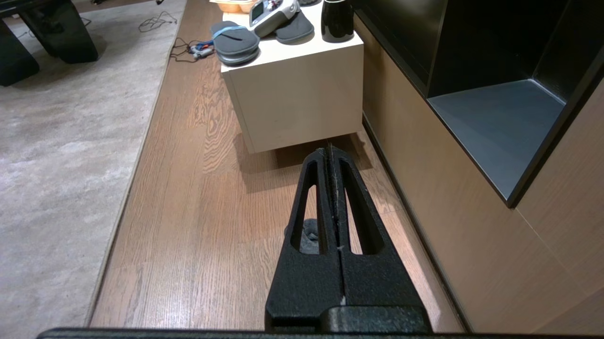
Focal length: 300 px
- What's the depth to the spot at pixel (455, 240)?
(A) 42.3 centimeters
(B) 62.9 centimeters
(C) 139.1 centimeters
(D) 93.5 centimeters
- B
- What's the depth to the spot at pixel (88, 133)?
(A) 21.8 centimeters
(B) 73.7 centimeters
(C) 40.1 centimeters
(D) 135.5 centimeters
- D
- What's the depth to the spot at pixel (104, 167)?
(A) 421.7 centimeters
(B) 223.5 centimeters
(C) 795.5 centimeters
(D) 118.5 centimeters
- D
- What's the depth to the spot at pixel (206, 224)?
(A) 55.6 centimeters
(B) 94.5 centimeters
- B
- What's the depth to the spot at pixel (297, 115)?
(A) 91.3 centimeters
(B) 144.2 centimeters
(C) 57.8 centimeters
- A
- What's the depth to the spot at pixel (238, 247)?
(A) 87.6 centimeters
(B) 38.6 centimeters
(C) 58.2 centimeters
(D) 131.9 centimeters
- A
